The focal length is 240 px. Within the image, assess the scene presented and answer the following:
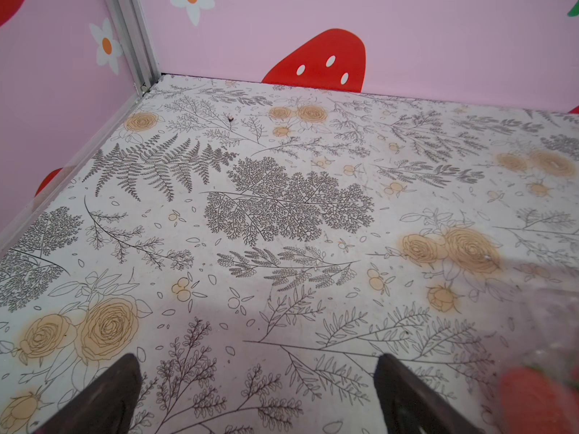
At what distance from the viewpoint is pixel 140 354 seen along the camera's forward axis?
0.137m

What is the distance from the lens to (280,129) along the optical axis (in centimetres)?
28.7

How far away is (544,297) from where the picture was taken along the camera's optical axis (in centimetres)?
18.7

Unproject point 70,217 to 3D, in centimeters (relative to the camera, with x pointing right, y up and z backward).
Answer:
(-19.4, 0.0, -19.3)

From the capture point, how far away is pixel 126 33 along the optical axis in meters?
0.313

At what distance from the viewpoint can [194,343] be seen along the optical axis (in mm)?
145

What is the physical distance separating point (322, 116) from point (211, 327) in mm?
258

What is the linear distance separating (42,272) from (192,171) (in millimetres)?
141

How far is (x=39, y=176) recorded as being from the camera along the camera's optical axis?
226mm

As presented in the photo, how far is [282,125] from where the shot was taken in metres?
0.293

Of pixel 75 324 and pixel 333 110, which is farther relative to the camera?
pixel 333 110

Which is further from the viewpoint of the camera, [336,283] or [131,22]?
[131,22]

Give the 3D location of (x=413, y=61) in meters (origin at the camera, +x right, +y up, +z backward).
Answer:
(0.154, 0.184, -0.335)

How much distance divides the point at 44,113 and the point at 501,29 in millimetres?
527

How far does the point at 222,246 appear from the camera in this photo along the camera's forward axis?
187 mm

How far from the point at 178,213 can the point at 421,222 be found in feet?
0.682

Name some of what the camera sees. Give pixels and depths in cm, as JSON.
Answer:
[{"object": "table", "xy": [184, 323], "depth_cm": 15.2}]

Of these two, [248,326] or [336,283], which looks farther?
[336,283]
